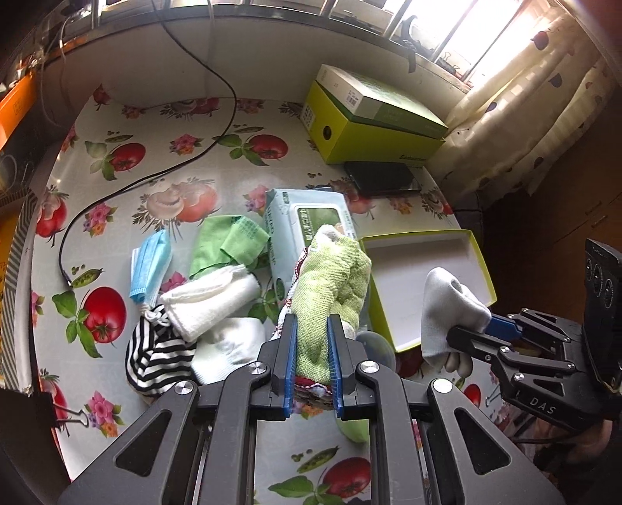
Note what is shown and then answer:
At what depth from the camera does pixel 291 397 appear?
0.07m

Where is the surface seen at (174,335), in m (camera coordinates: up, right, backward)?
(-0.068, -0.124, -0.188)

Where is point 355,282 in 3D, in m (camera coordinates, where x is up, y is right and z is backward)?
(-0.014, 0.031, -0.156)

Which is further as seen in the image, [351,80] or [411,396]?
[351,80]

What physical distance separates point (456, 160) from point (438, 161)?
0.05m

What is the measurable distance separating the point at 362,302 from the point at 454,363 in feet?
0.32

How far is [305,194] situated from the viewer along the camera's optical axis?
0.27 meters

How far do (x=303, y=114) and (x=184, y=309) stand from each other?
41.5 centimetres

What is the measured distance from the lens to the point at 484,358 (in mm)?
123

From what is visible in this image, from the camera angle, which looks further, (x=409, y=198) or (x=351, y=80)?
(x=409, y=198)

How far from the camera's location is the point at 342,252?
15.1 cm

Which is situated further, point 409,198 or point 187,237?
point 409,198

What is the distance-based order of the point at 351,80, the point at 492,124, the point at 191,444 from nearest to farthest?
the point at 191,444
the point at 351,80
the point at 492,124

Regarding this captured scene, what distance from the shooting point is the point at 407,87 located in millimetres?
420

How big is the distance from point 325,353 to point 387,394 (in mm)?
52

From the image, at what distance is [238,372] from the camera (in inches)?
3.03

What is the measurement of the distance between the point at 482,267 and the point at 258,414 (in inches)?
18.89

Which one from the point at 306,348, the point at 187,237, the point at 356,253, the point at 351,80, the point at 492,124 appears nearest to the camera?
the point at 306,348

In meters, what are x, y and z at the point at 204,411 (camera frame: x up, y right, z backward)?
(-0.050, -0.035, -0.063)

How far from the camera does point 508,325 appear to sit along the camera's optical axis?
5.51 inches

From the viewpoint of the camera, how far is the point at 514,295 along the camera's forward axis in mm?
764

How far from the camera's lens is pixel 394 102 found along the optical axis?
306 millimetres

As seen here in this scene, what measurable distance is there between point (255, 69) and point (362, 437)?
0.57 m
